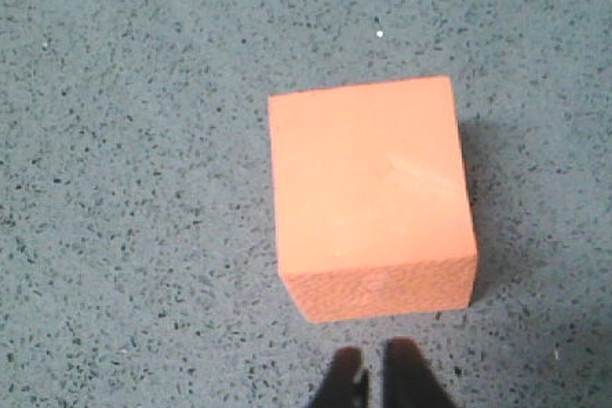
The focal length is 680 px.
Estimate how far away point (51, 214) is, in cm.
27.6
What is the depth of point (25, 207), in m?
0.278
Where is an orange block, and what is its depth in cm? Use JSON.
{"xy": [374, 232], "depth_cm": 20.0}
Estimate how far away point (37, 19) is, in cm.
31.8
